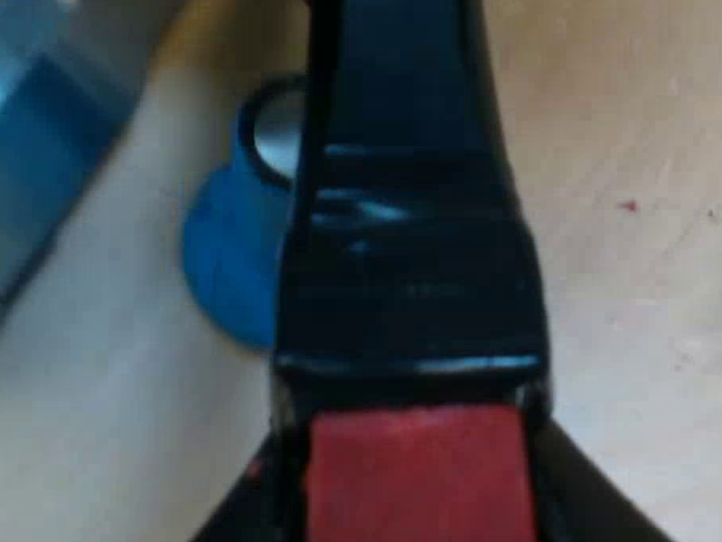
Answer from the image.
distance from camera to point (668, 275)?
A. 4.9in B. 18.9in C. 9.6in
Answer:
C
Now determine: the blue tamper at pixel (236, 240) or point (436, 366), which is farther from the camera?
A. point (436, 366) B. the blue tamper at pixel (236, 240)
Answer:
B
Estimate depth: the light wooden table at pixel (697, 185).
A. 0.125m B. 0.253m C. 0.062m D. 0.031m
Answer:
B
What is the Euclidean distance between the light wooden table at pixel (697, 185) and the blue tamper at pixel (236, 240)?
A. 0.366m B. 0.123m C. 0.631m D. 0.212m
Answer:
B
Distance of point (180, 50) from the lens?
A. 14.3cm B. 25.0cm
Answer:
B
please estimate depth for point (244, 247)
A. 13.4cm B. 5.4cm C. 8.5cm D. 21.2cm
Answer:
D
